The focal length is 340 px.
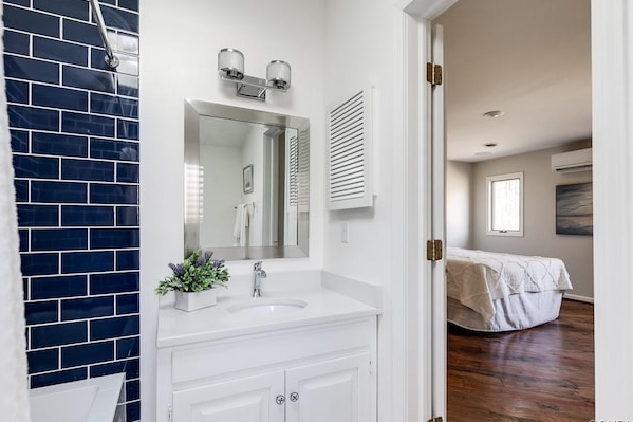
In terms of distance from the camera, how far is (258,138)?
6.57 ft

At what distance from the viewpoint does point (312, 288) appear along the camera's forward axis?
2077 millimetres

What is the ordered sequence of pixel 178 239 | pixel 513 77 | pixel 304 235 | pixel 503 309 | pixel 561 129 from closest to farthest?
pixel 178 239 → pixel 304 235 → pixel 513 77 → pixel 503 309 → pixel 561 129

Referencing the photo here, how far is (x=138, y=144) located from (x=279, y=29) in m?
1.09

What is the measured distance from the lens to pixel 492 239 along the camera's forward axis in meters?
6.59

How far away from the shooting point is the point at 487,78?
308cm

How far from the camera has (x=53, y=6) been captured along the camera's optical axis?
142 centimetres

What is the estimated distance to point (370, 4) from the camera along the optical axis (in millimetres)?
1681

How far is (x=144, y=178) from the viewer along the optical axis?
1685 mm

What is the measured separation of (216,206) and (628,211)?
5.48ft

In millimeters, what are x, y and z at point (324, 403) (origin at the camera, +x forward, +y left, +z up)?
(1463, -36, -827)

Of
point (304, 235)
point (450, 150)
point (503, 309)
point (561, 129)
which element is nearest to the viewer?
point (304, 235)

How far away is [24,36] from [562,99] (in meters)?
4.37

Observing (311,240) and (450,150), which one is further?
(450,150)

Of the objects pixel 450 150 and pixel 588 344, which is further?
pixel 450 150

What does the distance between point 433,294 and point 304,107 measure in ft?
4.33

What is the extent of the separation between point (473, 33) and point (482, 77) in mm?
802

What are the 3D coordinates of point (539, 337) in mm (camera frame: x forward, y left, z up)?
(3561, -2326, -1324)

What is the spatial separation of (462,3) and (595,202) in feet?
5.76

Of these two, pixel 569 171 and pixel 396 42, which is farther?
pixel 569 171

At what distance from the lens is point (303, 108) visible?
2.11 metres

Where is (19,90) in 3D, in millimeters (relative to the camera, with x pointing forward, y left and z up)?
(1361, 1187, 481)

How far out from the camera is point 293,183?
209 centimetres
